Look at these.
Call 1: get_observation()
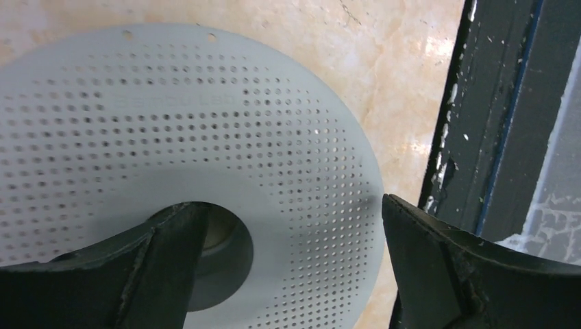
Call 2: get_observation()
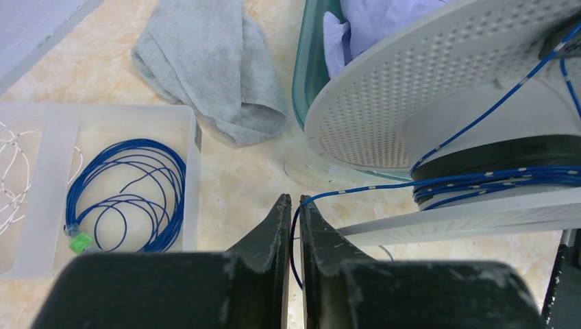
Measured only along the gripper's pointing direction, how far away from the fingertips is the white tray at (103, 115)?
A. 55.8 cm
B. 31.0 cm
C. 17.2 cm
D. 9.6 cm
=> C.
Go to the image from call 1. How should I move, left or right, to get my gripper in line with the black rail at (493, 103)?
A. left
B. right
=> B.
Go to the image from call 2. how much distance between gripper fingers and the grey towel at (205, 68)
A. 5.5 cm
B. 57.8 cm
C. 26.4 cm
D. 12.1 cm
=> C.
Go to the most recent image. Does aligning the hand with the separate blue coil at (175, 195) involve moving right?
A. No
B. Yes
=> A.
